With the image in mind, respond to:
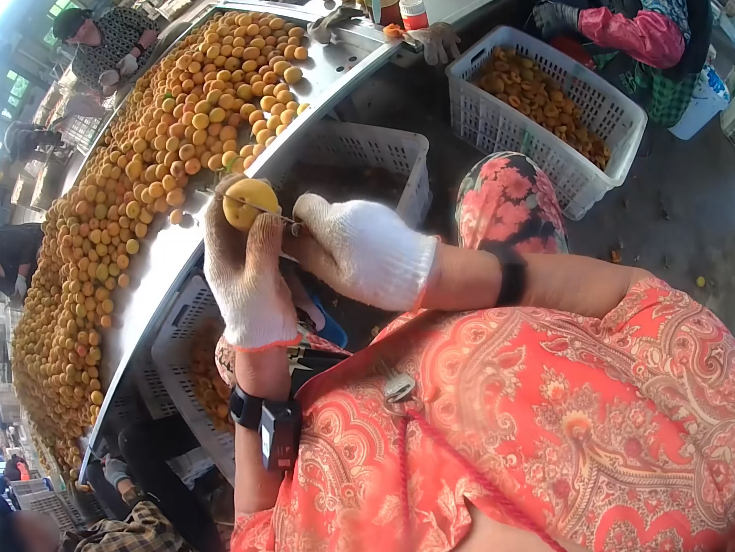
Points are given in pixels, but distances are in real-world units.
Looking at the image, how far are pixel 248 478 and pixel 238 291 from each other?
196 mm

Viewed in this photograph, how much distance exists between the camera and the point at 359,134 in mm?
703

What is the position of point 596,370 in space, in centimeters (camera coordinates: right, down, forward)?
(13.1, 5.4, 13.2)

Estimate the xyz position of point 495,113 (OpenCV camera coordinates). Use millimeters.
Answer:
(331, -421, 662)

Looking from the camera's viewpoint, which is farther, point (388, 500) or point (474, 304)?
point (474, 304)

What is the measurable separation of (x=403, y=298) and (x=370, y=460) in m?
0.12

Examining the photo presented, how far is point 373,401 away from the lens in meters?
0.22

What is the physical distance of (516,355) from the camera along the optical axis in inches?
6.79

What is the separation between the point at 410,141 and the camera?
2.136 ft

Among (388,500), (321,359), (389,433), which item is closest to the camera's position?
(388,500)

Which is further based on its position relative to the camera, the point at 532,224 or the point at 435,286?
the point at 532,224

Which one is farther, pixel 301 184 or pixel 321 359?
pixel 301 184

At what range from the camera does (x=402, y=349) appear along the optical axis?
0.823 ft

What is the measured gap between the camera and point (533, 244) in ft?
1.13

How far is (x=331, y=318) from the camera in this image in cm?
87.8

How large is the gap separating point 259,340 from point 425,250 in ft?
0.49

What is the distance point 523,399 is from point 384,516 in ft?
0.35

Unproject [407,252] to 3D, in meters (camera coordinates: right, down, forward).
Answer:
(0.029, -0.017, 0.222)

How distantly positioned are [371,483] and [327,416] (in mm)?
70

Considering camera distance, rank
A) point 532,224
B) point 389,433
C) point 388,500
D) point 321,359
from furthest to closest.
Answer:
1. point 321,359
2. point 532,224
3. point 389,433
4. point 388,500

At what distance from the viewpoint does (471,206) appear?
0.40 metres

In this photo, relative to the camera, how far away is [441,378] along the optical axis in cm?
19.8

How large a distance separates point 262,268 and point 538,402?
0.669 ft
